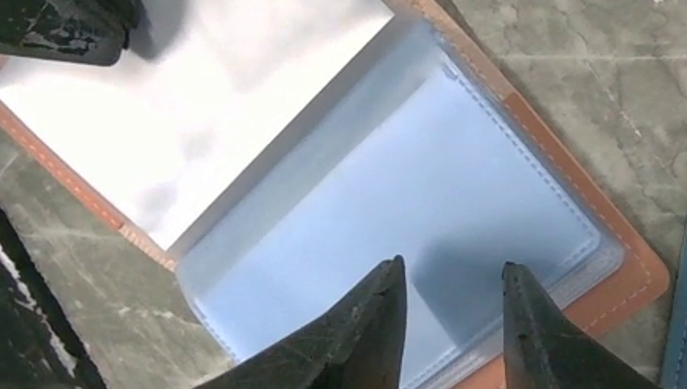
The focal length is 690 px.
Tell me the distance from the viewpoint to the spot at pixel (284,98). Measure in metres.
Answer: 0.164 metres
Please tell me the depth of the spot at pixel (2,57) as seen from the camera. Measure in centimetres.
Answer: 18.9 centimetres
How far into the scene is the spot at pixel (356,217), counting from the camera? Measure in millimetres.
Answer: 161 millimetres
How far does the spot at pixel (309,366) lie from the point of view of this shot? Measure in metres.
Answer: 0.089 metres
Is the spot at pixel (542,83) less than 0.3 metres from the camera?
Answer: Yes
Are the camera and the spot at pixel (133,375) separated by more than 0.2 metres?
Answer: Yes
